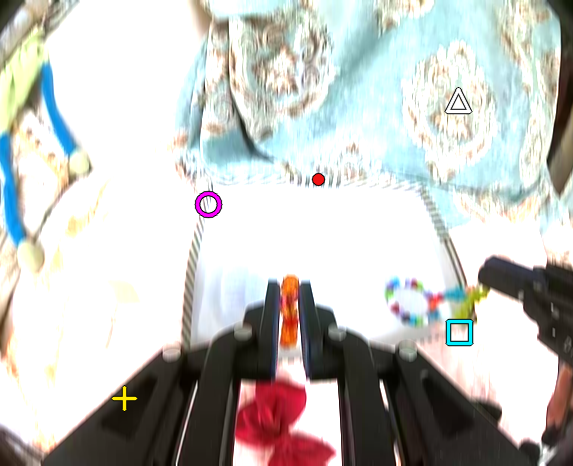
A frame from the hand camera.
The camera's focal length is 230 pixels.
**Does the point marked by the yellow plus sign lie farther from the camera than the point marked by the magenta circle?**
No

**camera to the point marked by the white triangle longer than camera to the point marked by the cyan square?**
Yes

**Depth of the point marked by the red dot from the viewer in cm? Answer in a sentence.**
In camera coordinates, the point marked by the red dot has a depth of 31.0 cm.

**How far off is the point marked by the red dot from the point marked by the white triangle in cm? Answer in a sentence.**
The real-world distance between the point marked by the white triangle and the point marked by the red dot is approximately 29.6 cm.

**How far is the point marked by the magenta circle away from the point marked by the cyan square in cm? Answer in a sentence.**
The point marked by the magenta circle and the point marked by the cyan square are 37.5 cm apart.

